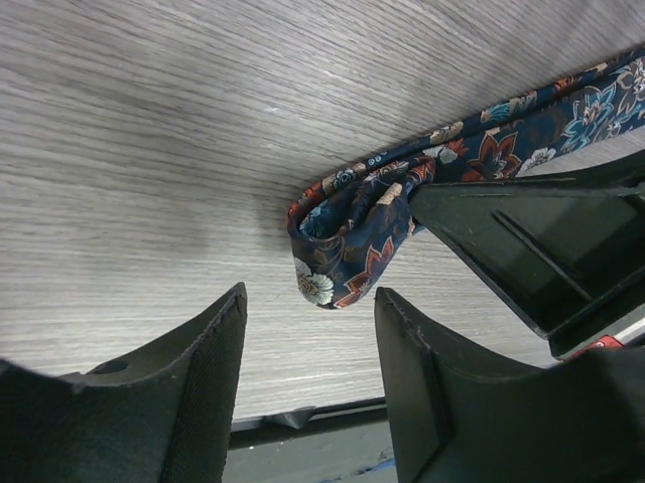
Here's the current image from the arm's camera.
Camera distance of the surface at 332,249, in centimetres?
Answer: 14.1 centimetres
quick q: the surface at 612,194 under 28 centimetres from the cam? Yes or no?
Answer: Yes
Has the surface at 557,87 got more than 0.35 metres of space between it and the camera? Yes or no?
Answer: No
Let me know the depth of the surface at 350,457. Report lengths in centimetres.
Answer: 31.3 centimetres
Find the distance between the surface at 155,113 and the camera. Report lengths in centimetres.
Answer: 12.8 centimetres
